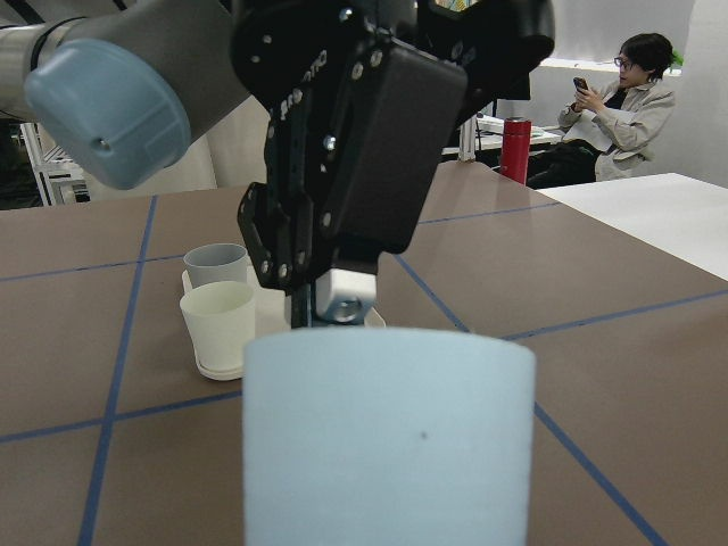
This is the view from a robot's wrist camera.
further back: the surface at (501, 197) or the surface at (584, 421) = the surface at (501, 197)
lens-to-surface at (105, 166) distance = 279 mm
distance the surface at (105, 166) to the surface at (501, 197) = 936 mm
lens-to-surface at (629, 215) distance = 1258 mm
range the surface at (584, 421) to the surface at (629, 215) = 922 mm
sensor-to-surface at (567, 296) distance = 706 mm
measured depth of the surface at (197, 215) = 1068 mm
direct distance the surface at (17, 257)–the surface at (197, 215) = 319 mm
